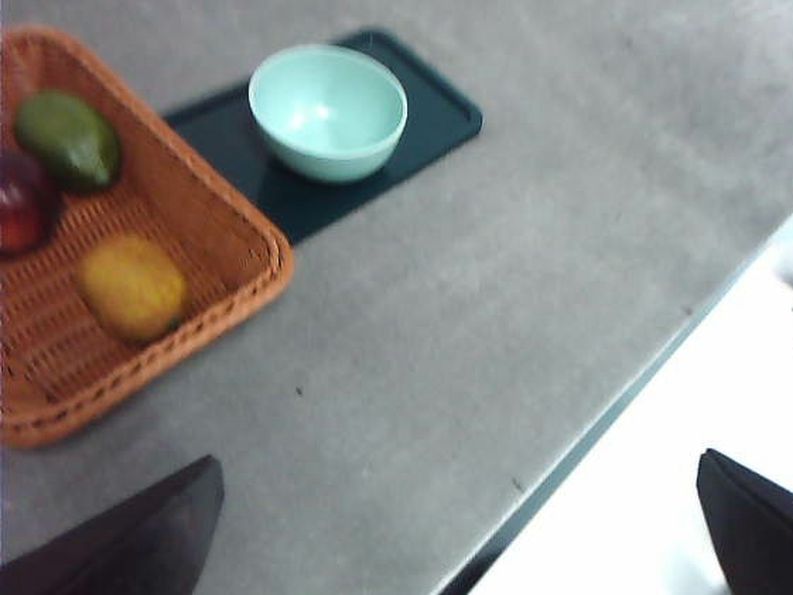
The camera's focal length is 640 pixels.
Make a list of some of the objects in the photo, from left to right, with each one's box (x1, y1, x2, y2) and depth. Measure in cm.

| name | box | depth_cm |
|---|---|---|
| orange tray | [0, 25, 293, 447] | 39.6 |
| dark red fruit | [0, 151, 62, 254] | 40.5 |
| green avocado | [14, 90, 120, 192] | 43.0 |
| yellow fruit | [76, 235, 189, 343] | 38.7 |
| dark green tray | [165, 30, 482, 245] | 54.3 |
| light green bowl | [249, 45, 407, 184] | 55.9 |

